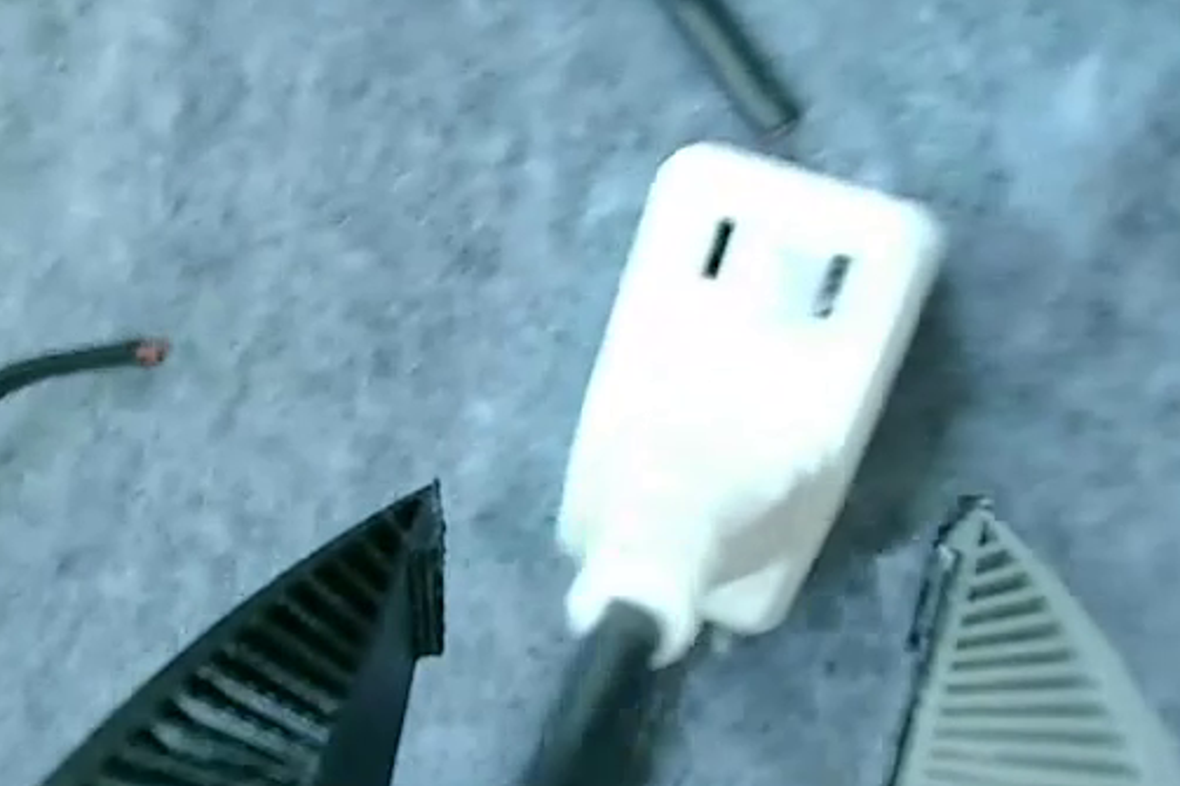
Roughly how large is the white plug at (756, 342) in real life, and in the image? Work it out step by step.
True span: about 5.0 cm
Edges: (664, 630), (811, 175)
Span in the image = sqrt((811 - 664)^2 + (630 - 175)^2) = 478 px
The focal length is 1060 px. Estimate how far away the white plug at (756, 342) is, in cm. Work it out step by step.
Distance from the camera = focal length * true span / span in the image = 1060 * 5.0 / 478 = 11.1 cm
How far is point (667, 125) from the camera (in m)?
0.129
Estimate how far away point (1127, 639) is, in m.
0.121
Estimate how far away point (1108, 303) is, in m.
0.117
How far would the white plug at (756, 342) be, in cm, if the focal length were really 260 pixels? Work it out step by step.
Distance from the camera = focal length * true span / span in the image = 260 * 5.0 / 478 = 2.7 cm
